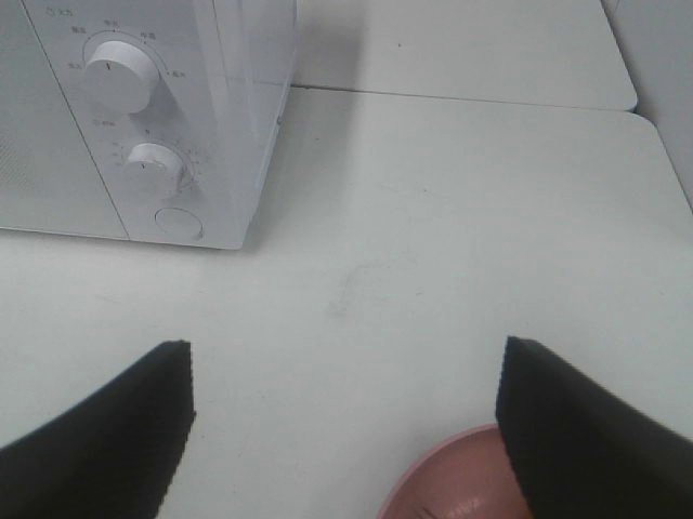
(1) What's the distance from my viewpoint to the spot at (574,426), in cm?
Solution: 8.8 centimetres
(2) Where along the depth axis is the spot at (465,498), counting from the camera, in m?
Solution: 0.343 metres
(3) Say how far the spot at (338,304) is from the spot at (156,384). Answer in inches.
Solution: 13.2 inches
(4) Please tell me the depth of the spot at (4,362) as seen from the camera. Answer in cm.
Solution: 39.4 centimetres
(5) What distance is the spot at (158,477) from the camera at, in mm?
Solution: 100 millimetres
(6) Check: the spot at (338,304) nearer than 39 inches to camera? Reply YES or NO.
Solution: YES
